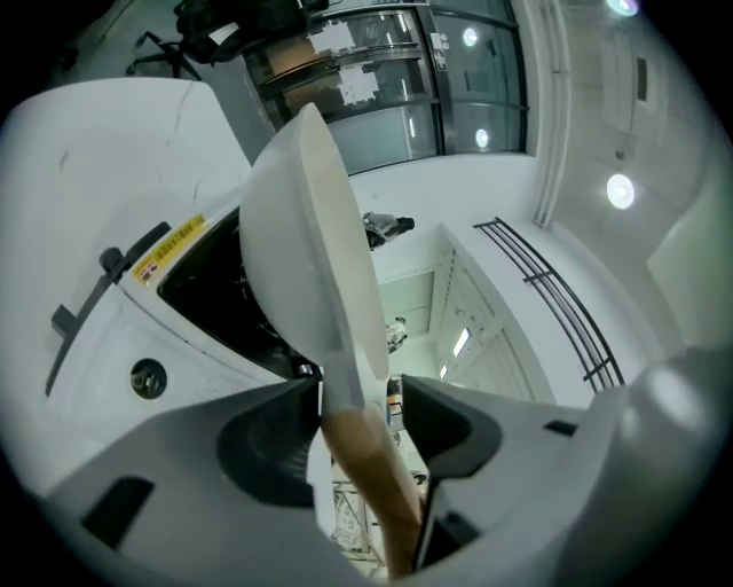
How far away does the spot at (458, 237) sit from the point where this was shot?
2.5 meters or so.

How far away does the spot at (422, 352) sit from the point where this was shot?
6.3 meters or so.

How far away does the spot at (456, 222) sit from the point where this was shot?
2.8 meters or so.

How far away does the spot at (505, 188) sit from the point where this was shot?
2.4 meters or so.

How far away does the spot at (467, 195) sit from the point where this was shot?
2.5 meters or so.

How far away does the spot at (361, 204) sit from the point where this was shot?
2.6 meters or so.

What's the spatial distance between the spot at (507, 211) and the spot at (456, 222)?
Around 1.3 meters.

Where along the depth axis is the spot at (507, 211), counting from the camera?
The camera is 2.7 meters from the spot at (507, 211).

